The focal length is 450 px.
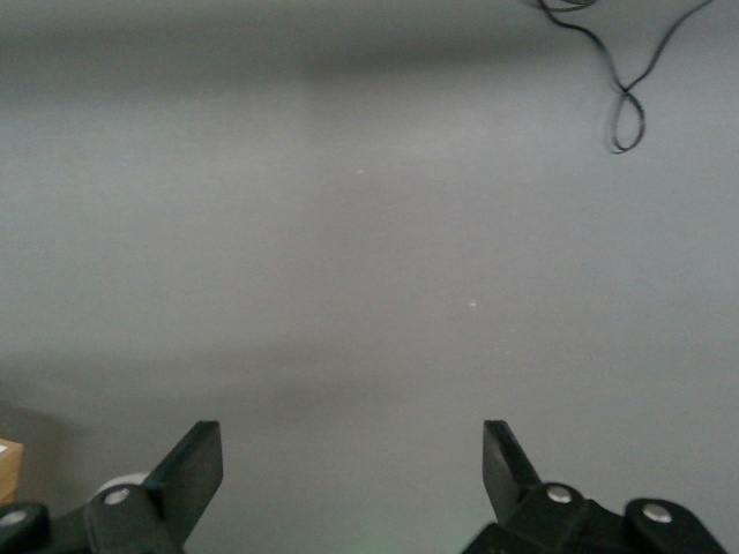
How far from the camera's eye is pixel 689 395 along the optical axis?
62.9cm

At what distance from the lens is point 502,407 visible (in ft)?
2.097

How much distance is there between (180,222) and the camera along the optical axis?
0.604 meters

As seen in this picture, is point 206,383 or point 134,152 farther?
point 206,383

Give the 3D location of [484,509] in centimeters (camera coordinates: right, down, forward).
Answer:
(16.9, 34.9, 67.0)

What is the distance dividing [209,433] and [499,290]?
0.519 m

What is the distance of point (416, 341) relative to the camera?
0.625m

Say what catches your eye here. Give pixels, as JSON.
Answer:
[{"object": "loose cable", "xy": [626, 89]}]

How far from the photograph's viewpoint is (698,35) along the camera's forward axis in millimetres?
546

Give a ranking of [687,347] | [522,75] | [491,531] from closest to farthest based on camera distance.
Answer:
1. [491,531]
2. [522,75]
3. [687,347]

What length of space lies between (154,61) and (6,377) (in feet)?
1.652

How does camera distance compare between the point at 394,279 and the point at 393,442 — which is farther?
the point at 393,442

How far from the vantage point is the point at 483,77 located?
1.841 feet

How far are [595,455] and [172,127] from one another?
748 mm

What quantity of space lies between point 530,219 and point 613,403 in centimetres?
29.3

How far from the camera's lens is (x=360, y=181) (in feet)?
1.927

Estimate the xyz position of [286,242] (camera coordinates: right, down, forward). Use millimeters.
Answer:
(-116, -48, 605)

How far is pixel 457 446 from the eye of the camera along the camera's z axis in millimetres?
652
